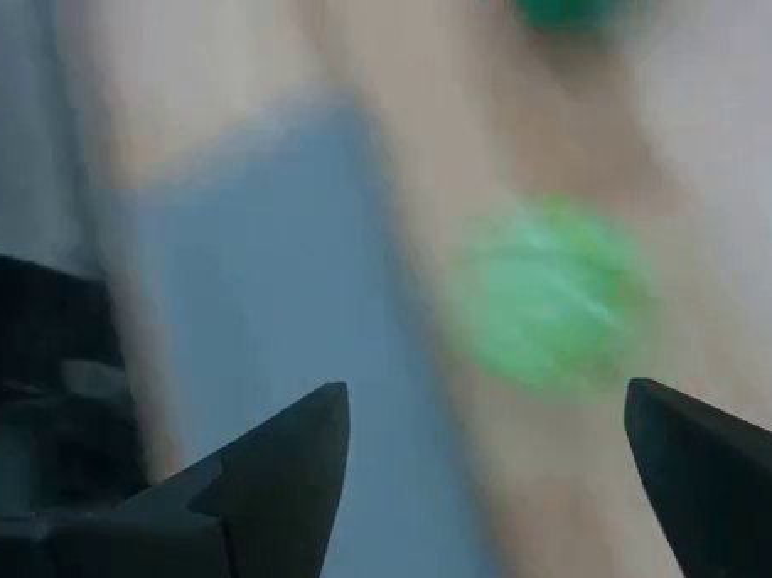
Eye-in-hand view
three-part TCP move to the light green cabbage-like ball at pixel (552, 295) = right 2.2 cm / up 0.4 cm / forward 5.0 cm
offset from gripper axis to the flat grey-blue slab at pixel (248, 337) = left 8.3 cm / down 3.0 cm
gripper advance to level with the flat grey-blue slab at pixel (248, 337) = 9.8 cm
